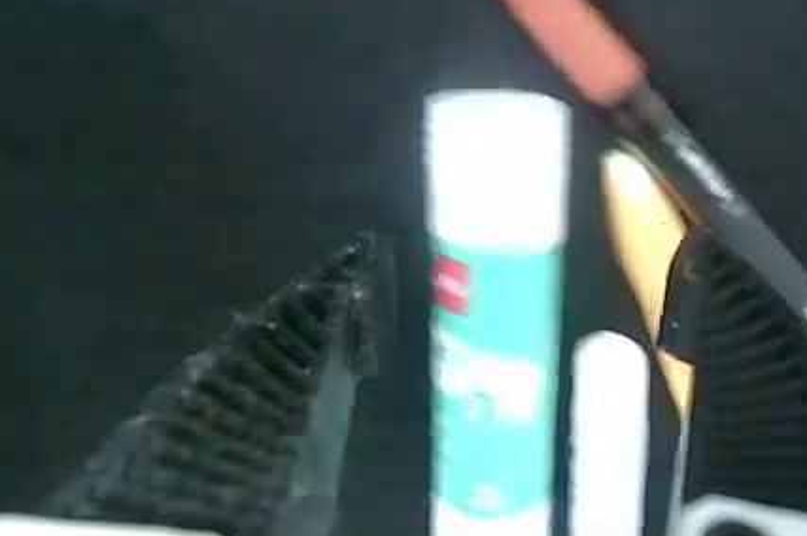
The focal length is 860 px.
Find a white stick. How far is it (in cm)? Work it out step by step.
Pixel: (605, 469)
Endpoints: (570, 473), (647, 475)
Size in pixels = sqrt((647 - 570)^2 + (475 - 473)^2) = 77 px
Real size ≈ 1.5 cm
Distance from the camera = focal length * real size / size in pixels = 860 * 1.5 / 77 = 16.8 cm
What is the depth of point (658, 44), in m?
0.141
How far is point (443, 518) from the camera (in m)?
0.152
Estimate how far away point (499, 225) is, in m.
0.133
